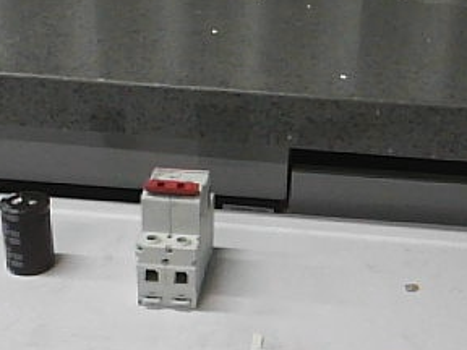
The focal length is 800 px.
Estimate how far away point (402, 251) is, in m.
0.556
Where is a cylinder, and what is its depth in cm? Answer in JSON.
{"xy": [23, 209], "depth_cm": 49.2}
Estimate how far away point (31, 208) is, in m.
0.494
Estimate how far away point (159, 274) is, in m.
0.474
